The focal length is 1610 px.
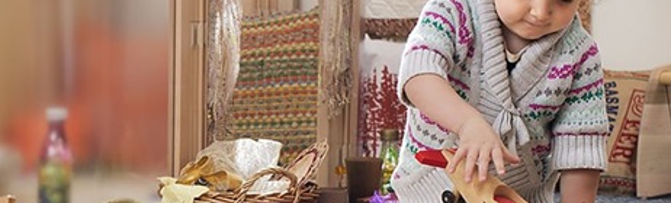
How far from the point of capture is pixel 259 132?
13.0ft

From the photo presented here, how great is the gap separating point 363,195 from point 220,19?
1.98ft

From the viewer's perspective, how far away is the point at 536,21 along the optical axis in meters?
1.99

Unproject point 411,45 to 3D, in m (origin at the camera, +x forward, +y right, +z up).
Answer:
(2.07, 0.10, 0.07)

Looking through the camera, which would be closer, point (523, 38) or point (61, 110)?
point (523, 38)

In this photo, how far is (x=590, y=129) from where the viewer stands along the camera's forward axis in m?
2.09

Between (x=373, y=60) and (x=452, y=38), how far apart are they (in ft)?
9.52

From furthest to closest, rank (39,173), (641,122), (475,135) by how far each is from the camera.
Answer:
(641,122) → (39,173) → (475,135)

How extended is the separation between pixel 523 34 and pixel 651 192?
2700mm

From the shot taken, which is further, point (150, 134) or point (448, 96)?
point (150, 134)

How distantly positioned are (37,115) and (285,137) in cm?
67

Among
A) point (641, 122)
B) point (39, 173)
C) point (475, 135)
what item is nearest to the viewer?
point (475, 135)

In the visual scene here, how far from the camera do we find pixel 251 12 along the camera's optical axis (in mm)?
4038

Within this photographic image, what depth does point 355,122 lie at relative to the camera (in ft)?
14.1

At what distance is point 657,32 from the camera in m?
4.95

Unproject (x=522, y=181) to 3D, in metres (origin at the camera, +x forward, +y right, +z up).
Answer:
(2.17, 0.25, -0.11)

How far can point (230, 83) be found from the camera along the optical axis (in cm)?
377

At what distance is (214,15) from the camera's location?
370cm

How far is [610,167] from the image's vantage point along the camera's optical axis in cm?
478

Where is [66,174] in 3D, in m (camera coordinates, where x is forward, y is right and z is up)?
(3.63, -0.61, -0.17)

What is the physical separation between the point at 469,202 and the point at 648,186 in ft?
9.43

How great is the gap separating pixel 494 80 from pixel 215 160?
1.69 metres

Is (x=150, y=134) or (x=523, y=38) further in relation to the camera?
(x=150, y=134)
